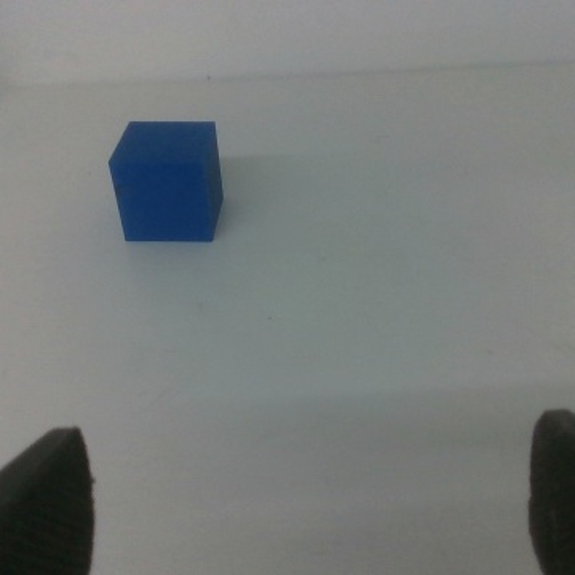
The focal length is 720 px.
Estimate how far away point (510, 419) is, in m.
0.288
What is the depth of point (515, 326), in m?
0.334
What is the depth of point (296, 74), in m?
0.598
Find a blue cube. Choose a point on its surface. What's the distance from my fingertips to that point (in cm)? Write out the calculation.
Where the fingertips would meet: at (317, 476), depth ≈ 11.9 cm
Blue cube: at (166, 181), depth ≈ 37.0 cm
Ahead = object depth − fingertip depth = 37.0 − 11.9 = 25.1 cm
Right of the fingertips ≈ -6.9 cm
Down from the fingertips ≈ -8.6 cm
Total distance = √(ahead² + right² + down²) = √(25.1² + (-6.9)² + (-8.6)²) = 27.4 cm
